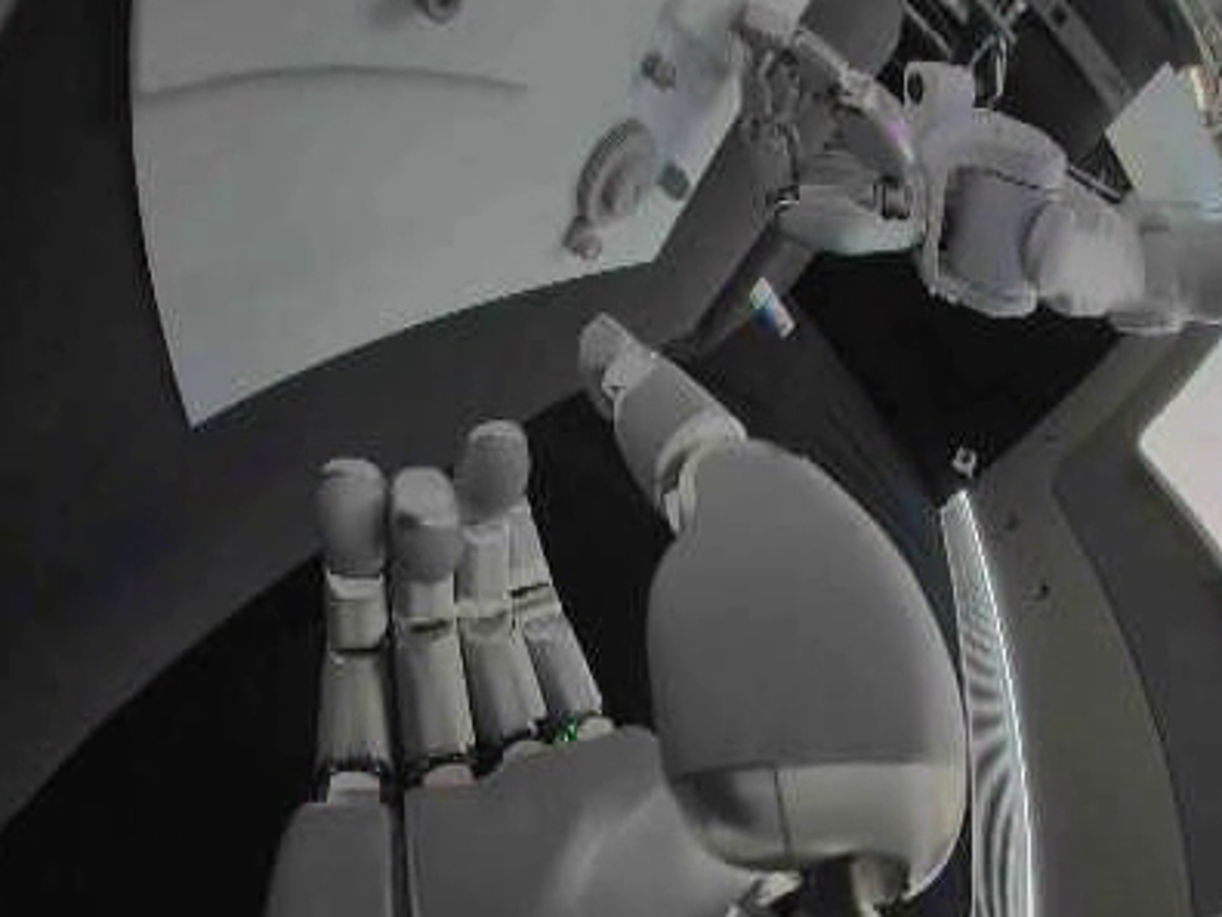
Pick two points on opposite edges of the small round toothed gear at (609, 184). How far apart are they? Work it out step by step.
Actual size ≈ 5.8 cm
Endpoints: (584, 216), (649, 134)
Apparent size = sqrt((649 - 584)^2 + (216 - 134)^2) = 105 px
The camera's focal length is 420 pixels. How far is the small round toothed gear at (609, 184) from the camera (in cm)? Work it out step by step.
Depth = focal length * actual size / apparent size = 420 * 5.8 / 105 = 23.2 cm
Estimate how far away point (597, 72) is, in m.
0.164
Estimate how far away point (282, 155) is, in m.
0.089
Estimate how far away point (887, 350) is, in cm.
239.5
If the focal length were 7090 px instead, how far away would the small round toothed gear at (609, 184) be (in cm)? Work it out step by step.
Depth = focal length * actual size / apparent size = 7090 * 5.8 / 105 = 391.6 cm
